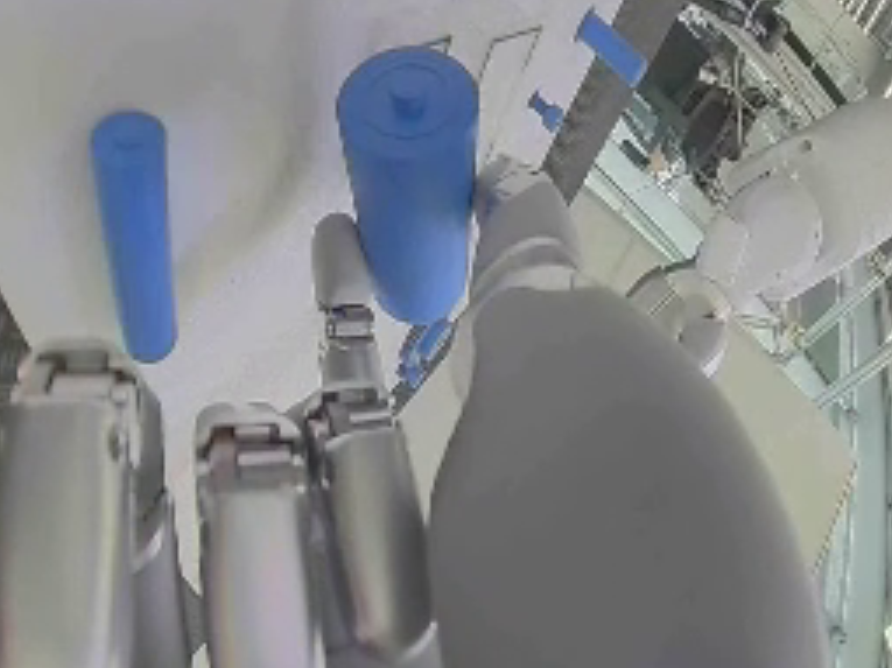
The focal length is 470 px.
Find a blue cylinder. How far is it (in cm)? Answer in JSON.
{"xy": [131, 152], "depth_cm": 7.0}
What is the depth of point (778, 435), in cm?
124.0
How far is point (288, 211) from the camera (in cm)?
14.6
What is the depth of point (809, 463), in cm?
118.9
